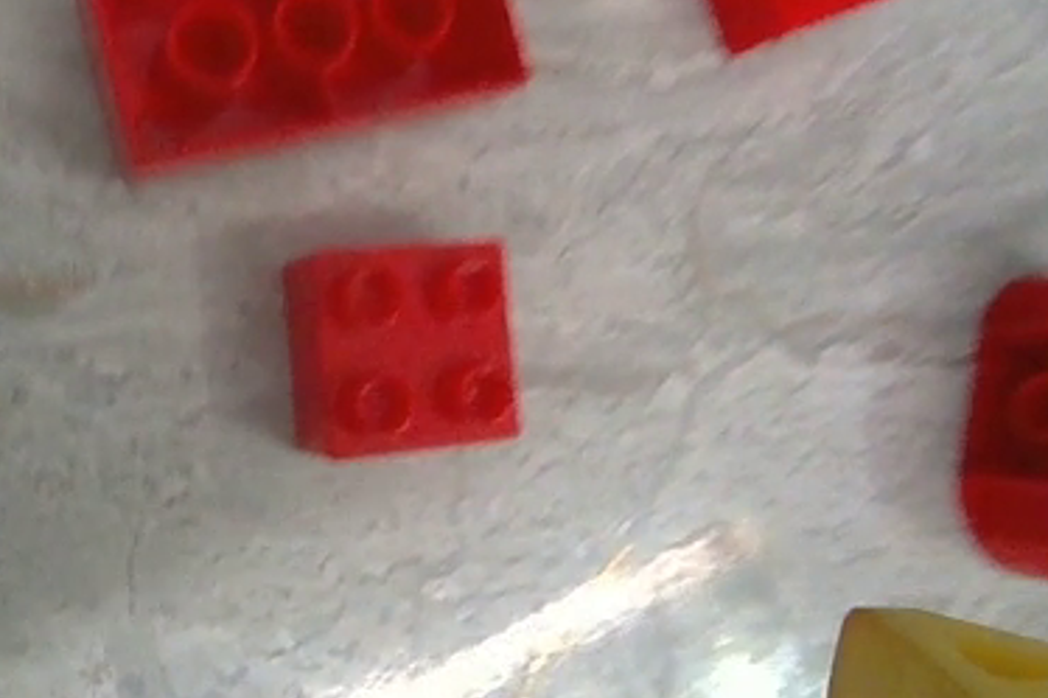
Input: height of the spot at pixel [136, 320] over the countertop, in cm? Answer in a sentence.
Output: It's 0 cm up.
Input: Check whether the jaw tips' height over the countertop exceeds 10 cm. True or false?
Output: false
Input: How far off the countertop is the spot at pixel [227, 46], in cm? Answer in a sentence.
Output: It's 2 cm up.
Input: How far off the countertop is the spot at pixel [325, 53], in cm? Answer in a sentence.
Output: Its height is 2 cm.
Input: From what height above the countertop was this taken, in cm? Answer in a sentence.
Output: The camera is at 18 cm.
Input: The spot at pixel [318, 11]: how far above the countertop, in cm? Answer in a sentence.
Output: Its height is 2 cm.
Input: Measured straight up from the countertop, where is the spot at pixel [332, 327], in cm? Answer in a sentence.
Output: It's 2 cm up.
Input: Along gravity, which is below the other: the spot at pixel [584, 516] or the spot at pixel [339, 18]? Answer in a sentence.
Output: It's the spot at pixel [584, 516].
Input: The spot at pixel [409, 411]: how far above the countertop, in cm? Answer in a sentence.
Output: It's 2 cm up.
